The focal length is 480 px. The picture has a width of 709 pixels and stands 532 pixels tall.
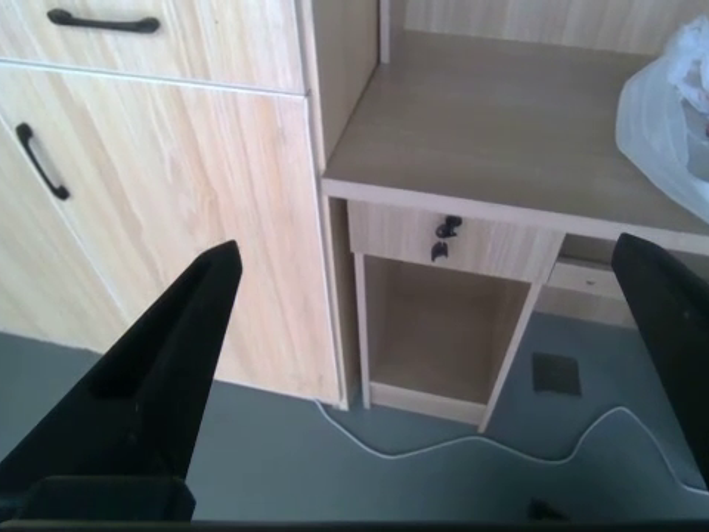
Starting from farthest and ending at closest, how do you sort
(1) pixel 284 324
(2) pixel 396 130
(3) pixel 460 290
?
(3) pixel 460 290 > (1) pixel 284 324 > (2) pixel 396 130

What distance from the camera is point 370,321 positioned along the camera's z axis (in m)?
0.834

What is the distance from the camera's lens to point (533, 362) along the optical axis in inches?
42.98

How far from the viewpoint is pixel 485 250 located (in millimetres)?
617

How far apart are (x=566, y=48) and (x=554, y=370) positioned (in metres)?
0.675

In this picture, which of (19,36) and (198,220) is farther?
(198,220)

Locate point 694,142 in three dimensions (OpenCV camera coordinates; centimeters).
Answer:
(45.1, -16.4, 61.8)

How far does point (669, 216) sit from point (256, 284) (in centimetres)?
56.4

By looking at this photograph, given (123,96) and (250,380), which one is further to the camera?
(250,380)

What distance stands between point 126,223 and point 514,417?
834 mm

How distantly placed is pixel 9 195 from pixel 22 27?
30.4cm

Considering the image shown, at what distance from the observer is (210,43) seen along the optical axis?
1.616ft

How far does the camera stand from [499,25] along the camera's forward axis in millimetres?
792

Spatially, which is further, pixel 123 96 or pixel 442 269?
pixel 442 269

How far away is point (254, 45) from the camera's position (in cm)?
48.3

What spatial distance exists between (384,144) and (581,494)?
0.783 metres

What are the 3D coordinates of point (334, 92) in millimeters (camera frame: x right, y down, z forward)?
(-24, -205, 577)

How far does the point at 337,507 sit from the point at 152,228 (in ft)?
2.021

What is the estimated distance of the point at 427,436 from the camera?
1.000 meters

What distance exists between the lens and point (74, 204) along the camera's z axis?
720 millimetres

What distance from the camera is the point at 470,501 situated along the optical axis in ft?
3.007

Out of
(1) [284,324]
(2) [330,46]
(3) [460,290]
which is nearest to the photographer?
(2) [330,46]

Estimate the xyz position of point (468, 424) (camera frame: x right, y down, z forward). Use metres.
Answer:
(0.242, 0.339, 1.010)
